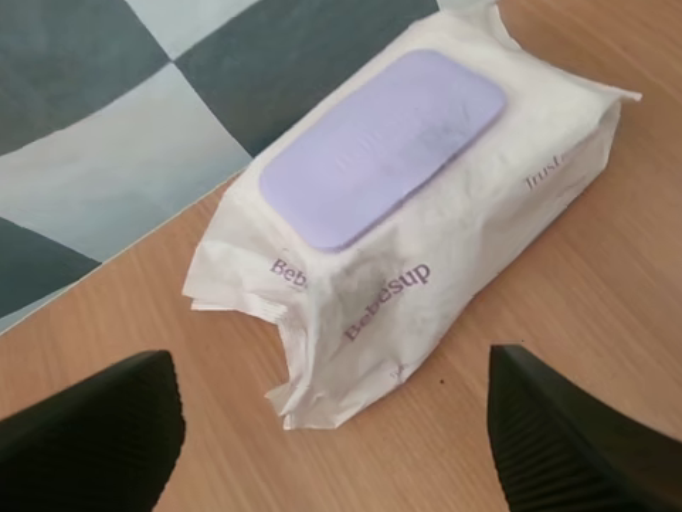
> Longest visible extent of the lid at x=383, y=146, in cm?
11.0 cm end to end.
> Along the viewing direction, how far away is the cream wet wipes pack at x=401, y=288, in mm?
Depth: 244 mm.
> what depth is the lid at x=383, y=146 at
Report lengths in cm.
The lid at x=383, y=146 sits about 24.0 cm away.
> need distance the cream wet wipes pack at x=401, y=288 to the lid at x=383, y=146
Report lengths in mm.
Around 62 mm.
